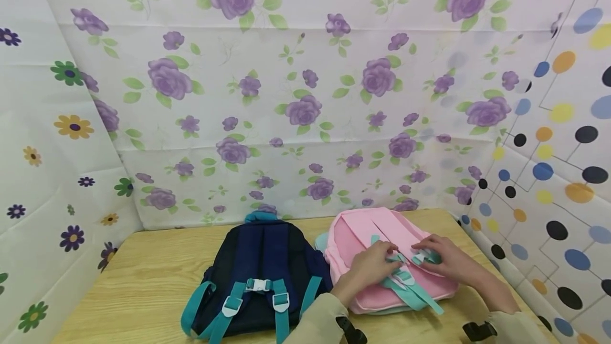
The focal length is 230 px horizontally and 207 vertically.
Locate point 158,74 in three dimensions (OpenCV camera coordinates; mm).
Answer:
(-309, -226, 485)

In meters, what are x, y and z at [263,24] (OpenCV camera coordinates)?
(-0.084, -0.317, 0.452)

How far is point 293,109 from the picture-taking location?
22.29 inches

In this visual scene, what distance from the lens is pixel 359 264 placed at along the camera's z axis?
0.49 m

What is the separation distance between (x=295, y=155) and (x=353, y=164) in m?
0.17

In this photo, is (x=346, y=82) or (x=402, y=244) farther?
(x=402, y=244)

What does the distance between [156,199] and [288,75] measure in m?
0.52

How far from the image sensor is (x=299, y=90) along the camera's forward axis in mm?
545

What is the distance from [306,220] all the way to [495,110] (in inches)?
23.56

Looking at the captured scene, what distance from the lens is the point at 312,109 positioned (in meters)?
0.57

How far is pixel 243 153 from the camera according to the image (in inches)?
24.38

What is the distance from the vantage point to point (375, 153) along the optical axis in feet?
2.15

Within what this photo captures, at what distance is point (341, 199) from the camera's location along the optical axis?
0.74 metres

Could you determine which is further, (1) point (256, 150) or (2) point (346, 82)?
(1) point (256, 150)

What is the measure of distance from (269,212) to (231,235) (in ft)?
0.46

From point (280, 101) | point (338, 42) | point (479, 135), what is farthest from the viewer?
point (479, 135)

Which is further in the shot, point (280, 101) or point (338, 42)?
point (280, 101)

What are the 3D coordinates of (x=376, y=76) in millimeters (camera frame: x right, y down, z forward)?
(158, -243, 535)

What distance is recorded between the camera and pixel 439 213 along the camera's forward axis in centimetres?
76.2

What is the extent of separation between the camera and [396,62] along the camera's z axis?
0.52 m

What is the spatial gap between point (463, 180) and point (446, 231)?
0.18 meters

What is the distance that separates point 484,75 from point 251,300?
0.77m

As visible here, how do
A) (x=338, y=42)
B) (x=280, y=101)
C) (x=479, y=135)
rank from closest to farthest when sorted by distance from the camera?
(x=338, y=42), (x=280, y=101), (x=479, y=135)
